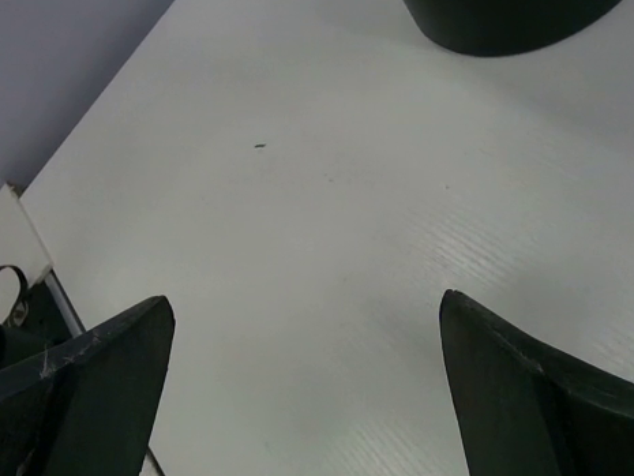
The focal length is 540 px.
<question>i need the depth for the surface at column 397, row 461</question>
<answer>around 30.2 cm</answer>
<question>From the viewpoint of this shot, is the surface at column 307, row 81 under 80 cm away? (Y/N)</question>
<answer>Y</answer>
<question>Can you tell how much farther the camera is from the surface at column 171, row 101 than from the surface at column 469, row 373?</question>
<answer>around 43.0 cm</answer>
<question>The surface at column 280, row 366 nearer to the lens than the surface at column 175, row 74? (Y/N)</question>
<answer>Y</answer>
